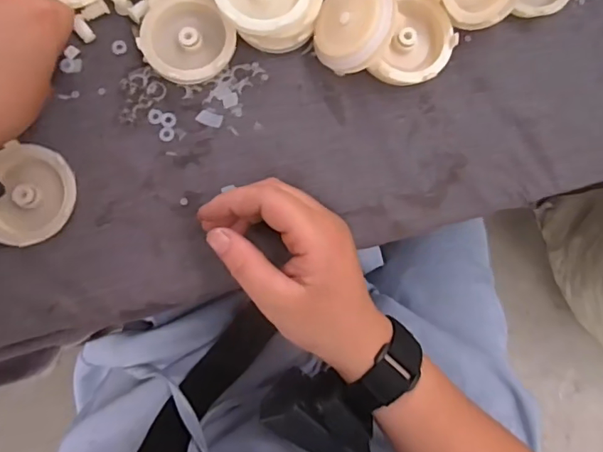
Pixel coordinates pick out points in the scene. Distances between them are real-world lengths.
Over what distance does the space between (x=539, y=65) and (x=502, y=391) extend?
0.904 ft

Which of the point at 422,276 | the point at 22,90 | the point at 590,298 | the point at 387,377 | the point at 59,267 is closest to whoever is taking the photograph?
the point at 22,90

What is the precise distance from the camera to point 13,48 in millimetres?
248

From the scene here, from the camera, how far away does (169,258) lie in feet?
1.048

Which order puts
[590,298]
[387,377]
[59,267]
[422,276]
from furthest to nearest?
[590,298]
[422,276]
[59,267]
[387,377]

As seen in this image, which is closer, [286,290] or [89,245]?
[286,290]

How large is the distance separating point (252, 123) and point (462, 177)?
0.143 m

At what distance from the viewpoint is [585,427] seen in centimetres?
101.9

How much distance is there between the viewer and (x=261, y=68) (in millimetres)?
337

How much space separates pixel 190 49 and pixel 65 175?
11.0 cm

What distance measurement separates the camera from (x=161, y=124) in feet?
1.083

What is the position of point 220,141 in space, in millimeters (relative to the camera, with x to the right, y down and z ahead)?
(-52, -55, 330)

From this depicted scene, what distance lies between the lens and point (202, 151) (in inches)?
12.98

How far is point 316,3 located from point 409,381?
23.0 cm

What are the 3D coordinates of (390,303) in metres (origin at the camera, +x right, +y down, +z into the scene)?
(0.078, 0.068, 0.443)

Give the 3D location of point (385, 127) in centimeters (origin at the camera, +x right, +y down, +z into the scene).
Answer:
(5.6, -6.6, 33.5)

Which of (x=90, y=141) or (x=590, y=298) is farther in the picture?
(x=590, y=298)

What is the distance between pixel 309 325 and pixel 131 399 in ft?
0.678

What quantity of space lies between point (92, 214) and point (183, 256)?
0.061 m

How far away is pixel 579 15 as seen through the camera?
352 millimetres

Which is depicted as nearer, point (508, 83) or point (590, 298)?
point (508, 83)

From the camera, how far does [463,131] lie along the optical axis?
335 mm

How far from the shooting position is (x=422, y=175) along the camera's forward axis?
332 millimetres
